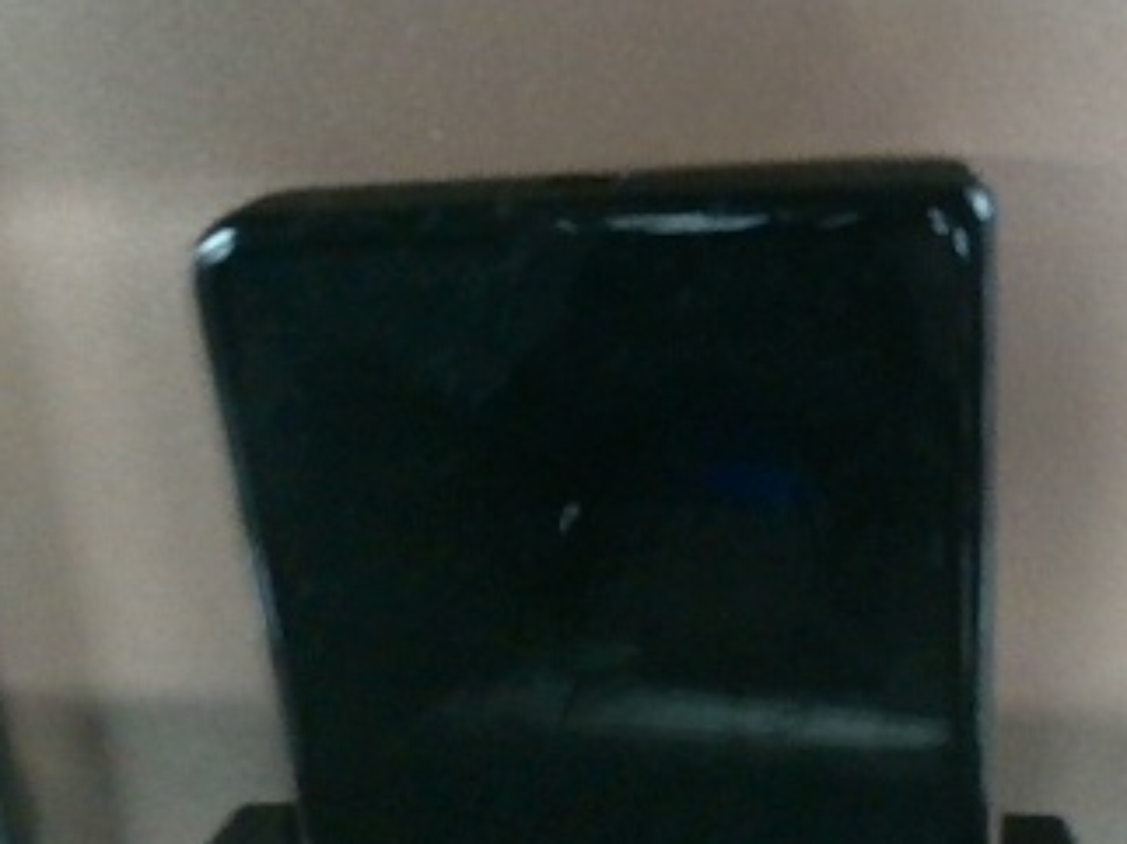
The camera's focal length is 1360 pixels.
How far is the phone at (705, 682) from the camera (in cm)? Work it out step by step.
True size: about 6.6 cm
Edges: (286, 695), (982, 674)
Size in pixels = sqrt((982 - 286)^2 + (695 - 674)^2) = 696 px
Distance from the camera = focal length * true size / size in pixels = 1360 * 6.6 / 696 = 12.9 cm
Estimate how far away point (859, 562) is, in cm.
12.2
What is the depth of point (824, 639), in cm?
12.4
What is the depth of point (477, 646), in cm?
12.6
